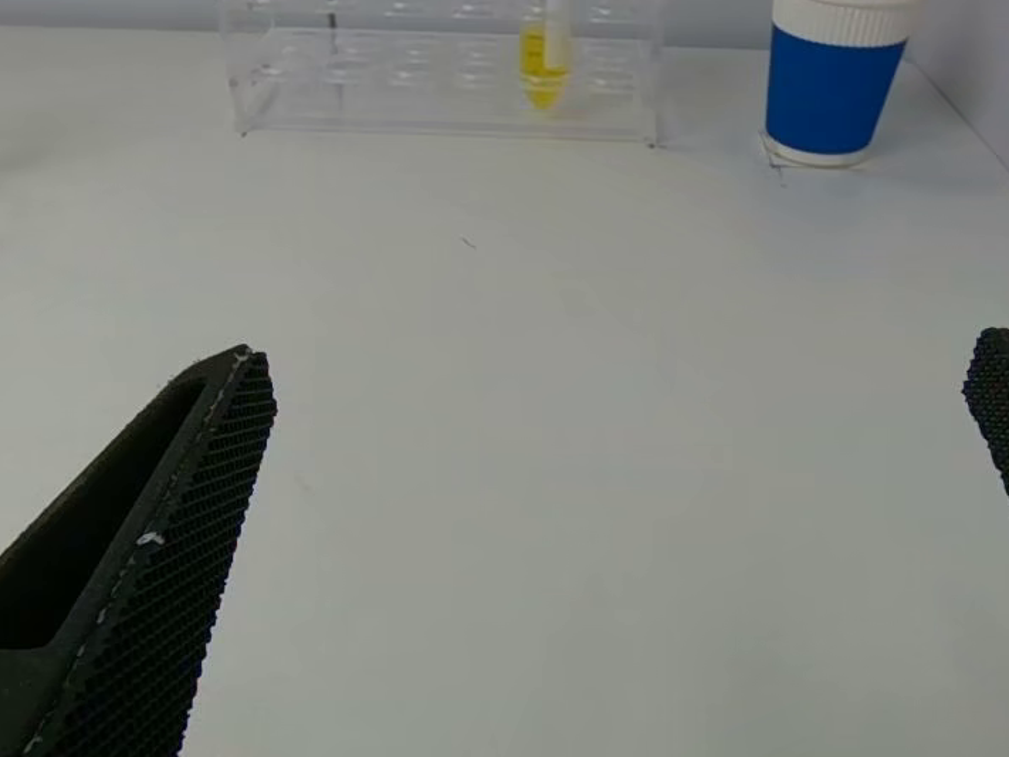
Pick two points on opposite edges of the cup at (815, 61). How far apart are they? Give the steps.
True span: about 6.3 cm
Edges: (770, 58), (896, 67)
Apparent span = sqrt((896 - 770)^2 + (67 - 58)^2) = 126 px
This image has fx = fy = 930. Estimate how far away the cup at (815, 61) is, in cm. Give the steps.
Distance from the camera = focal length * true span / apparent span = 930 * 6.3 / 126 = 46.5 cm
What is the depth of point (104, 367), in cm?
34.9
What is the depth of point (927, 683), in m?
0.252
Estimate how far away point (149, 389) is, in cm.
33.9
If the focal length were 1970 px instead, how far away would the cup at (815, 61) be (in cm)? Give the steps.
Distance from the camera = focal length * true span / apparent span = 1970 * 6.3 / 126 = 98.5 cm
